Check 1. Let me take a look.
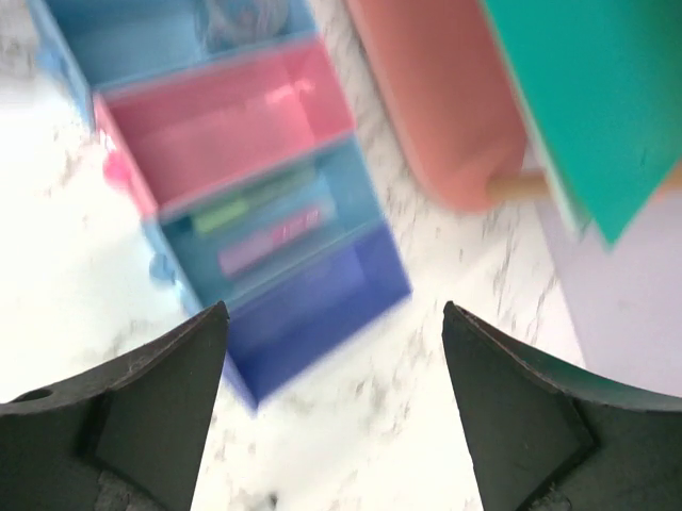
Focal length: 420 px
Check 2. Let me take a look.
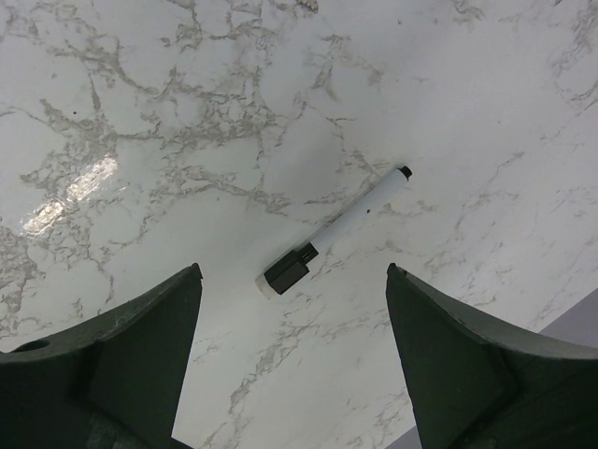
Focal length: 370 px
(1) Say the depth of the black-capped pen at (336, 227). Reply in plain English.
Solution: The distance between the lens and the black-capped pen at (336, 227) is 22.0 centimetres.
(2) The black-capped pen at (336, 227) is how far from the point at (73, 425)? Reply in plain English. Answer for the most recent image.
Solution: Measured in 3D, the distance from the point at (73, 425) to the black-capped pen at (336, 227) is 17.1 centimetres.
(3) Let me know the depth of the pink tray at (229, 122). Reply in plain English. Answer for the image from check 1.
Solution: The pink tray at (229, 122) is at a depth of 34.6 centimetres.
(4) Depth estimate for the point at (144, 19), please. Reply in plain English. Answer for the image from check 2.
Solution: The camera sees the point at (144, 19) at a depth of 14.7 centimetres.
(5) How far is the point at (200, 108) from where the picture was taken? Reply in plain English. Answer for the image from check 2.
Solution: Looking through the camera, the point at (200, 108) is about 16.8 centimetres away.
